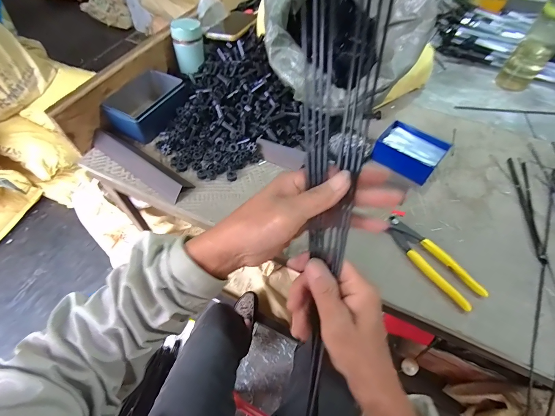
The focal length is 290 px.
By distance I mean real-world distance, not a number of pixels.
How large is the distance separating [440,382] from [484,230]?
0.850m

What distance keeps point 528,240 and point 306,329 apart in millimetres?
429

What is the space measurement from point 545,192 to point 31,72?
2047 millimetres

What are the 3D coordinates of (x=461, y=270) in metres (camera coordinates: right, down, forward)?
(0.265, 0.091, 0.422)

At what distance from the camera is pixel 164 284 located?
22.6 centimetres

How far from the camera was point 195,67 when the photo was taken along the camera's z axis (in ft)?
2.250

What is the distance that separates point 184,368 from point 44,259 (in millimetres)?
1256

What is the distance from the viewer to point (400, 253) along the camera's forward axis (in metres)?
0.441

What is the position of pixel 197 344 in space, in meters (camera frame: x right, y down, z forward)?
(-0.160, 0.272, 0.542)

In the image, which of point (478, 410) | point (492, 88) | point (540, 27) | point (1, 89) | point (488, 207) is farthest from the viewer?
point (1, 89)

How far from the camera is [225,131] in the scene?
0.580 metres

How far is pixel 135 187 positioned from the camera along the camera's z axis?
0.515 meters

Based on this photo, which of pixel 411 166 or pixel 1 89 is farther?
pixel 1 89

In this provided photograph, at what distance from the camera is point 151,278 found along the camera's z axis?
0.228 m

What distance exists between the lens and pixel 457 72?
783 millimetres

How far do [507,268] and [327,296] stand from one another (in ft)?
1.172

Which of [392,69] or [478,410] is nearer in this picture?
[392,69]

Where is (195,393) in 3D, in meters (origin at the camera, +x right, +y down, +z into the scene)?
(-0.149, 0.337, 0.491)

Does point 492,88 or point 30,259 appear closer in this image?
point 492,88

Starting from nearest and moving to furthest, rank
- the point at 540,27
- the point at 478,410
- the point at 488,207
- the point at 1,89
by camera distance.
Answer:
the point at 488,207 → the point at 540,27 → the point at 478,410 → the point at 1,89

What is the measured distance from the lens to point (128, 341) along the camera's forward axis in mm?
233

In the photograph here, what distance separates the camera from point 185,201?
49.3 centimetres

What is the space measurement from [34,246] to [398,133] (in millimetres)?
1725
